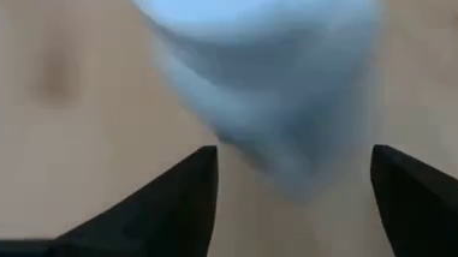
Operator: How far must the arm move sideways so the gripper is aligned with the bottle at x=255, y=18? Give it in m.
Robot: Looks like 0.011m to the left.
